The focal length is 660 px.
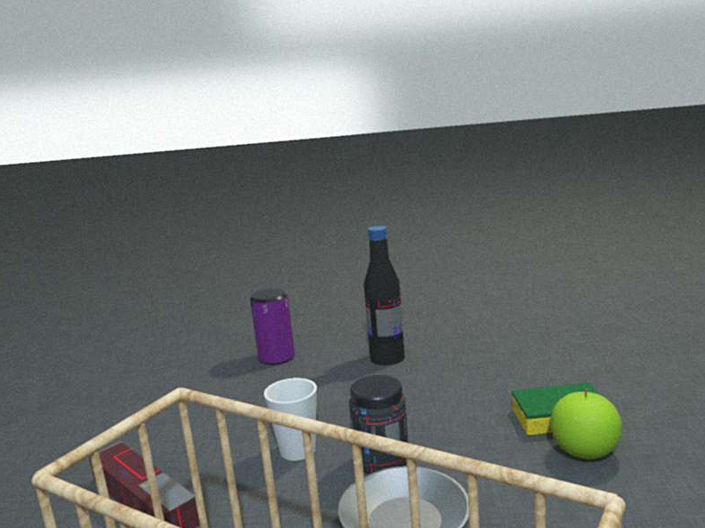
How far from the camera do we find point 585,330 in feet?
3.846

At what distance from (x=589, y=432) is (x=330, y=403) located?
0.386 metres

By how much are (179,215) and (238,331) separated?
53.33 inches

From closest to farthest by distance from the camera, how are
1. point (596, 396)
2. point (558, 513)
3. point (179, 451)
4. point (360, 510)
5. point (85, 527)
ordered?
point (85, 527)
point (360, 510)
point (558, 513)
point (596, 396)
point (179, 451)

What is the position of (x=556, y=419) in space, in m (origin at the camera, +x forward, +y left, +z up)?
(0.796, -0.248, -0.188)

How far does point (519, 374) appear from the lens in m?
1.031

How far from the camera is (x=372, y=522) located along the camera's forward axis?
2.360 ft

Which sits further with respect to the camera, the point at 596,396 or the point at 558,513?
the point at 596,396

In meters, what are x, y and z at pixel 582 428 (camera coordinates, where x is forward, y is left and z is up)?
(0.770, -0.270, -0.193)

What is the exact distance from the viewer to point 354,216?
88.89 inches

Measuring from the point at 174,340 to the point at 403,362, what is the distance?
47.8 centimetres

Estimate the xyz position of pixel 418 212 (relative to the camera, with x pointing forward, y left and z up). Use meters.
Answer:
(2.236, -0.226, 0.177)

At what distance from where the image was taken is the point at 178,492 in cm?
74.6

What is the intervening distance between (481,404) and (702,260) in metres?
0.829

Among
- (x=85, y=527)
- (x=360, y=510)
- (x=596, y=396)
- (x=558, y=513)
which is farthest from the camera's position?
(x=596, y=396)

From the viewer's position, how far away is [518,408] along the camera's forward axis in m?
0.893

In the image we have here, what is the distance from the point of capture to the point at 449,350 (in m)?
1.139

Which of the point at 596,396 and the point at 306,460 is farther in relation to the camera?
the point at 596,396

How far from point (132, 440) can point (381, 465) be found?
0.379m

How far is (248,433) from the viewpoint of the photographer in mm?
932

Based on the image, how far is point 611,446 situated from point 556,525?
0.135 m

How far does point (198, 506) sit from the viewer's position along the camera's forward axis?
2.194 ft
